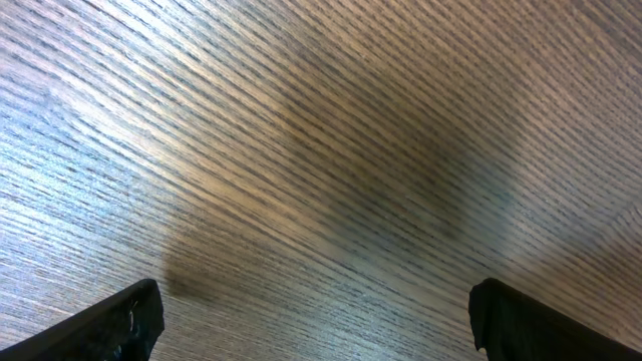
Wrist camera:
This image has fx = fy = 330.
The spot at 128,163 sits 8.8 centimetres from the camera.
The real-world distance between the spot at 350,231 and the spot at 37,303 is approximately 10.0 centimetres.
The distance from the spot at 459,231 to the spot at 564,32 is 6.3 centimetres.
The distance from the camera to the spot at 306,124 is 8.9 centimetres.
